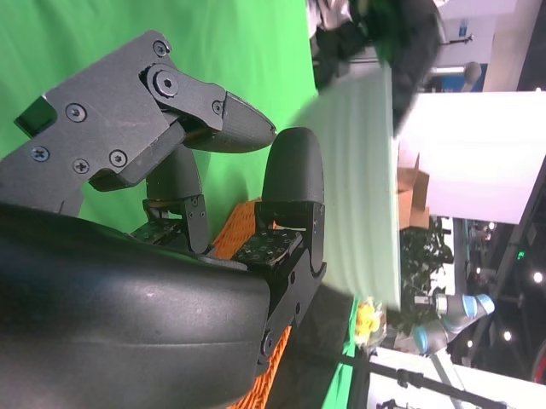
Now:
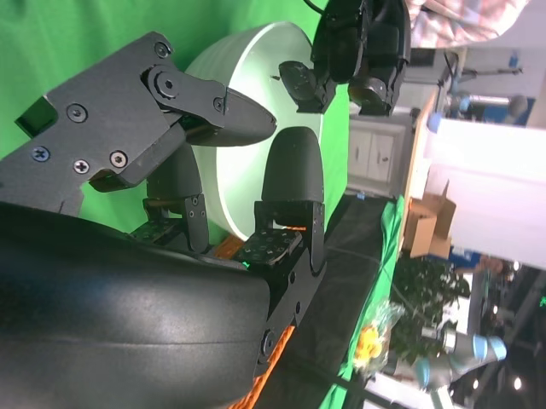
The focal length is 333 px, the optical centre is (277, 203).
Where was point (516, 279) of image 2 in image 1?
[493, 238]
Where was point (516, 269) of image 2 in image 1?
[492, 229]
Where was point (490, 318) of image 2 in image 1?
[474, 278]
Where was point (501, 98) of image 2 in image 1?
[456, 67]
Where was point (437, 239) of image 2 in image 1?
[415, 211]
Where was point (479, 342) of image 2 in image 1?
[469, 301]
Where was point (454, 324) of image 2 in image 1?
[442, 289]
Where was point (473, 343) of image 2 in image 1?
[463, 302]
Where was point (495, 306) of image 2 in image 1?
[477, 266]
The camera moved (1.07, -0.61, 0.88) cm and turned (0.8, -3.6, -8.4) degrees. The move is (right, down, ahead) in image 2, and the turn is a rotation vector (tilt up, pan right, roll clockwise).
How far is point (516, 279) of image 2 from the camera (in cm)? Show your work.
Same point in image 1: (493, 238)
Lens distortion: small
With the camera's turn undone = (493, 238) rotated by (-0.8, 3.6, 8.4) degrees = (516, 279)
Parallax in x = 516 - 516 = 0 px, too small to triangulate
Depth by eye: about 474.9 cm
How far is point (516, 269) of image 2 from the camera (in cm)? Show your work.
Same point in image 1: (492, 229)
Lens distortion: small
With the camera's turn undone = (492, 229) rotated by (-0.8, 3.6, 8.4) degrees = (516, 269)
Parallax in x = 516 - 516 = 0 px, too small to triangulate
Depth by eye: about 471.0 cm
